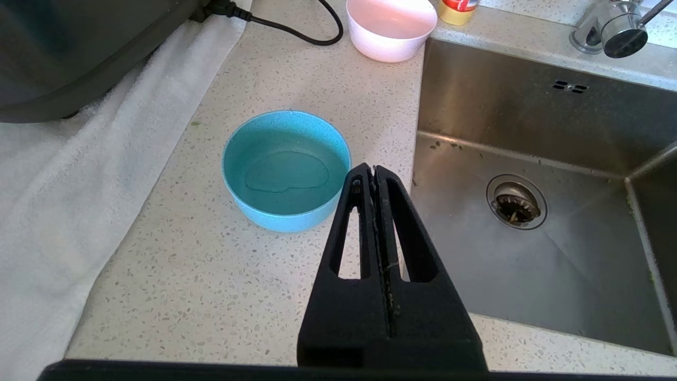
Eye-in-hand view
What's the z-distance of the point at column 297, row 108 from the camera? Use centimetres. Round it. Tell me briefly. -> The camera sees the point at column 297, row 108 at a depth of 41 centimetres.
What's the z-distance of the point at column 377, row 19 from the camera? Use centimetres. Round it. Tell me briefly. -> The camera sees the point at column 377, row 19 at a depth of 49 centimetres.
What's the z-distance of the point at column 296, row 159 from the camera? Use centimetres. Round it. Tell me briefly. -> The camera sees the point at column 296, row 159 at a depth of 36 centimetres.
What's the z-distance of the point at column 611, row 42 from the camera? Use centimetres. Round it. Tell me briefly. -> The camera sees the point at column 611, row 42 at a depth of 50 centimetres.
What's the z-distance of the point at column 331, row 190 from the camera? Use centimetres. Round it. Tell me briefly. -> The camera sees the point at column 331, row 190 at a depth of 35 centimetres.
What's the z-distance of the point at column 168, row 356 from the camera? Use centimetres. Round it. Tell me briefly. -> The camera sees the point at column 168, row 356 at a depth of 25 centimetres.
